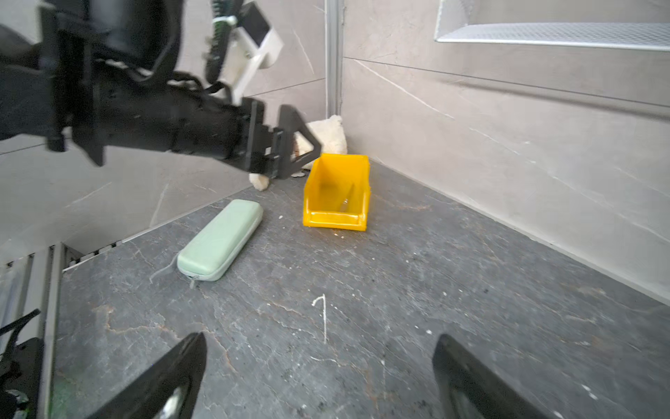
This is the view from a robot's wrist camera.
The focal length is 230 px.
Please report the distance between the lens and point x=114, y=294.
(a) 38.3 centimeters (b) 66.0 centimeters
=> a
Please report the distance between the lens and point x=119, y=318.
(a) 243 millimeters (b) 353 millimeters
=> b
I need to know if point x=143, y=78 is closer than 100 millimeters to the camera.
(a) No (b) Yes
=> a
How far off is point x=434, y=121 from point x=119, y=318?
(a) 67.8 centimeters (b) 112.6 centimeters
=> a
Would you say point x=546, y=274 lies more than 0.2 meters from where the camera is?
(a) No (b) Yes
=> b
